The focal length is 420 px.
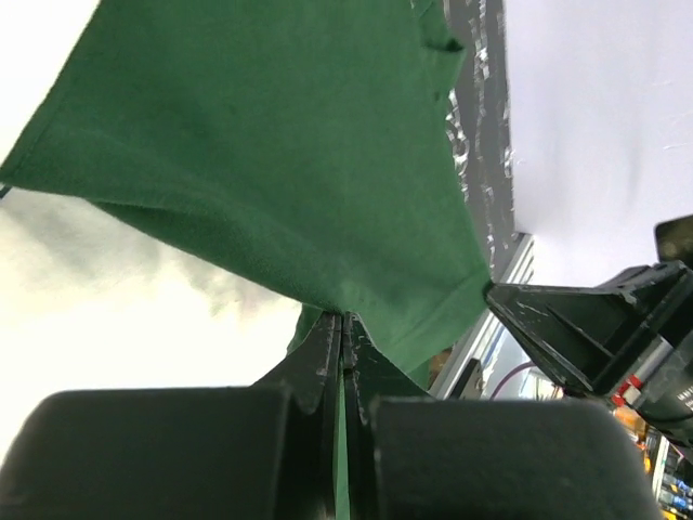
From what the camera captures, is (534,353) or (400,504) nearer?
(400,504)

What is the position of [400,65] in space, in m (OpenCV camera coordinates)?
(0.029, -0.111, 0.235)

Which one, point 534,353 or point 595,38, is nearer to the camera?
point 534,353

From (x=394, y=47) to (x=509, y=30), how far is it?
0.227m

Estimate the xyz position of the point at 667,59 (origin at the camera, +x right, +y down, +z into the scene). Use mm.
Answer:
(292, -187, 382)

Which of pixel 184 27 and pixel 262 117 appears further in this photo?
pixel 262 117

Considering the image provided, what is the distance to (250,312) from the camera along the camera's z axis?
8.04 inches

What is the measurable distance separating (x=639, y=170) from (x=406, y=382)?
0.505 meters

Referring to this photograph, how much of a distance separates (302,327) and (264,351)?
0.029 metres

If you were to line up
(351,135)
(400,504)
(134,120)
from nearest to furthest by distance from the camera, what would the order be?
1. (400,504)
2. (134,120)
3. (351,135)

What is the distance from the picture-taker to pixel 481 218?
17.04 inches

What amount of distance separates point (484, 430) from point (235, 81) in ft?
0.564

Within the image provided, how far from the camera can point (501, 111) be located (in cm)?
41.7

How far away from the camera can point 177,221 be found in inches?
6.19

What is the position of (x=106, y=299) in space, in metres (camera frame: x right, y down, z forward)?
(-0.087, 0.013, 0.150)

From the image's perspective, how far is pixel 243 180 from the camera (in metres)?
0.180

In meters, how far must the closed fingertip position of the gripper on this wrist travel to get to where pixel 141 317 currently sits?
0.079

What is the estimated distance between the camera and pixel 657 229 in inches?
12.03

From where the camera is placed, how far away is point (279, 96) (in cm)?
18.7

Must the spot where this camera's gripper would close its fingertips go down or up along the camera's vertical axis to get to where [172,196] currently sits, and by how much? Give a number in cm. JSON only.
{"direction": "up", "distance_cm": 4.4}

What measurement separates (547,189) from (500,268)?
123mm

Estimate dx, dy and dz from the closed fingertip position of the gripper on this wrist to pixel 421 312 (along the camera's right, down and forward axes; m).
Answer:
(0.043, 0.008, 0.088)

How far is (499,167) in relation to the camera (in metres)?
0.445

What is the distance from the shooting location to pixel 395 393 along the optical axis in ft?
0.258

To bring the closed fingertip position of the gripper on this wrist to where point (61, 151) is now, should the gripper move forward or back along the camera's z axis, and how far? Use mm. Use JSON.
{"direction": "back", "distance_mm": 23}

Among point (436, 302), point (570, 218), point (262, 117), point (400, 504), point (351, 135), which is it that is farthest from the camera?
point (570, 218)

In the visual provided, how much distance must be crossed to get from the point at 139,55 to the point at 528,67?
407mm
